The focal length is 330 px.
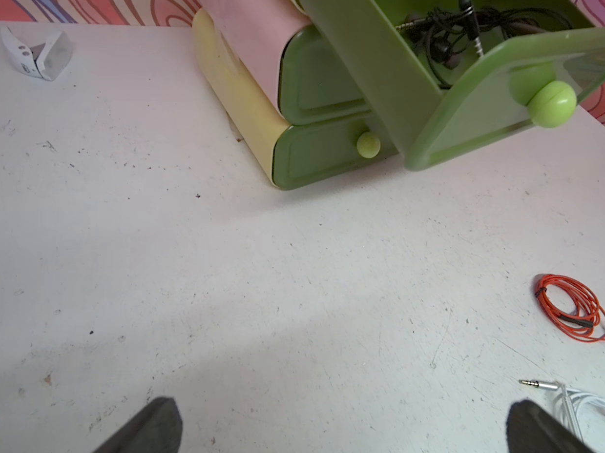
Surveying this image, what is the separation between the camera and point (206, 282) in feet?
0.875

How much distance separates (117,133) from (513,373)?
41.5 cm

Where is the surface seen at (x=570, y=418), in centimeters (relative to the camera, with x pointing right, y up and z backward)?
(20.3, -13.6, -21.7)

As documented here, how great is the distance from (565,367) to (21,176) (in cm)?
48.2

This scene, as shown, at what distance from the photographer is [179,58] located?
17.30 inches

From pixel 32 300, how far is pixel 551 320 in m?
0.417

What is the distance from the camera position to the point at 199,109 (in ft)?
1.274

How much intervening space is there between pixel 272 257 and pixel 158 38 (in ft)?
1.127

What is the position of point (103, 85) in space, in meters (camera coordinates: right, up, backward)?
(-0.207, 0.141, -0.389)

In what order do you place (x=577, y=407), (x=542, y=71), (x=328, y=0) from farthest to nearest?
(x=577, y=407), (x=328, y=0), (x=542, y=71)

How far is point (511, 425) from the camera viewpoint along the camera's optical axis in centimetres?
8.6

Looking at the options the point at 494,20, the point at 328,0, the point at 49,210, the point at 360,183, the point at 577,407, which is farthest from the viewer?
the point at 360,183

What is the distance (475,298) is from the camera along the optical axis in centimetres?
28.4

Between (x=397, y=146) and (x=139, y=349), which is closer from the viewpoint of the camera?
(x=397, y=146)

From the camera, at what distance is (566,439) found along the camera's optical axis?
6.7 centimetres

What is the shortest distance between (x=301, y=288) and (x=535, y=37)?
0.704 ft

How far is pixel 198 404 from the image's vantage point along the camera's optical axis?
217 millimetres

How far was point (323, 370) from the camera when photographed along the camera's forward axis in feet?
0.772

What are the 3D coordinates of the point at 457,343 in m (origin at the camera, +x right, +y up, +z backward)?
(0.131, -0.092, -0.257)

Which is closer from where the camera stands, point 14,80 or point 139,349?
point 139,349

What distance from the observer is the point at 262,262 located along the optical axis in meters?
0.283

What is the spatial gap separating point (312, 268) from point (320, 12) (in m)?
0.177

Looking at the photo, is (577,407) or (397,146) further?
(577,407)
